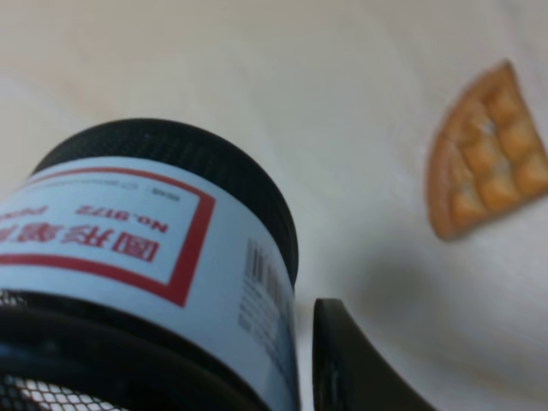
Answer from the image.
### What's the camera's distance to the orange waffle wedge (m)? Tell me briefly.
0.322 m, roughly.

